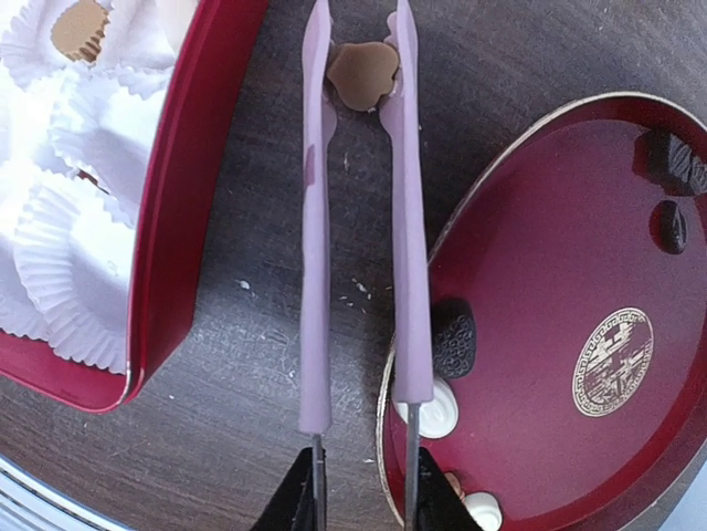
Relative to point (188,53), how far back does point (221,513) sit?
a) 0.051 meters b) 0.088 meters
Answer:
b
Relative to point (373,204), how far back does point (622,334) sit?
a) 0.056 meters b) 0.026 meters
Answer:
b
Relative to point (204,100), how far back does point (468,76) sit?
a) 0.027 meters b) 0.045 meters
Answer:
b
